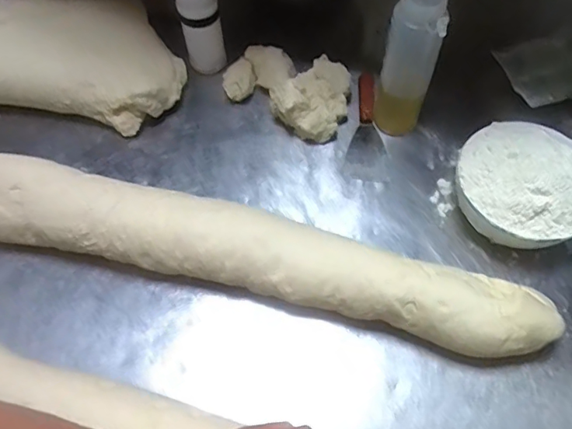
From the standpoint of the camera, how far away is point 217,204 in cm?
69.2

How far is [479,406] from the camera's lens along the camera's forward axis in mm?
629

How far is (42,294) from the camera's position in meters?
0.72

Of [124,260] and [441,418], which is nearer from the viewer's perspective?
[441,418]

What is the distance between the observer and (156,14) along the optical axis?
871 millimetres

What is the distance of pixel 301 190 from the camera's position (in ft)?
2.60

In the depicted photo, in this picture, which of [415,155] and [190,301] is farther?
[415,155]

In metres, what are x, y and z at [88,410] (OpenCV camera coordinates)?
(-0.207, 0.206, 0.554)

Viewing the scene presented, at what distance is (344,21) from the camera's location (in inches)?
38.67

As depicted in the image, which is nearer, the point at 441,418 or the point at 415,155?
the point at 441,418

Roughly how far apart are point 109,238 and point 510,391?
0.54m

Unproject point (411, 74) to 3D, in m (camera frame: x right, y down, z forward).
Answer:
(0.180, -0.201, 0.731)

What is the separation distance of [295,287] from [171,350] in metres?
0.19

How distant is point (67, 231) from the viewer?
0.67 meters

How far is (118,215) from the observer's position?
0.67 meters

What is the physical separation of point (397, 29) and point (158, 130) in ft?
1.33

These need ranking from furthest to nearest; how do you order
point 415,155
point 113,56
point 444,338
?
point 113,56 → point 415,155 → point 444,338

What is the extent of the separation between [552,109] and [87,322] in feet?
2.58

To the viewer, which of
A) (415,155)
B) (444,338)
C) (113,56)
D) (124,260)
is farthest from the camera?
(113,56)

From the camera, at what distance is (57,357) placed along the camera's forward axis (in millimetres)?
673

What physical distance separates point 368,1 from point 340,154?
351mm

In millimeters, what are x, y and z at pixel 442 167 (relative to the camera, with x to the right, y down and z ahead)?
(249, -75, 810)

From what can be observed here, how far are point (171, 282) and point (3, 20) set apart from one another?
56.8 centimetres
